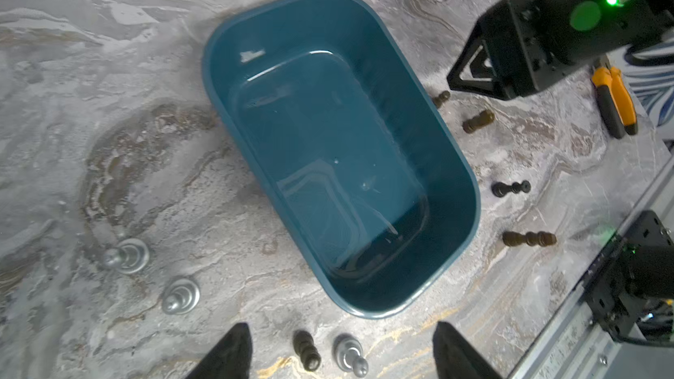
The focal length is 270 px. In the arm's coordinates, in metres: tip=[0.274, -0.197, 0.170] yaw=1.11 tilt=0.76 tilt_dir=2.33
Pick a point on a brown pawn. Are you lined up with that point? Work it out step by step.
Brown pawn: at (543, 239)
Spot straight below the gripper: (290, 289)
Offset right in the picture ≈ 0.251 m
Offset up in the picture ≈ 0.040 m
Picture right, in the arm's axes = (cos(yaw), sin(yaw)) = (cos(1.11), sin(1.11)) = (0.445, 0.896)
Picture up, in the arm's axes = (-sin(yaw), cos(yaw)) = (-0.896, 0.445)
Move = offset right · picture right + offset up · picture up = 0.251 · (0.445, 0.896) + 0.040 · (-0.896, 0.445) = (0.076, 0.243) m
Goal = tip + move = (0.274, -0.197) + (0.076, 0.243) = (0.350, 0.046) m
Distance to move = √(0.076² + 0.243²) = 0.255 m
Lined up (within 0.02 m)? 0.255 ≥ 0.02, so no
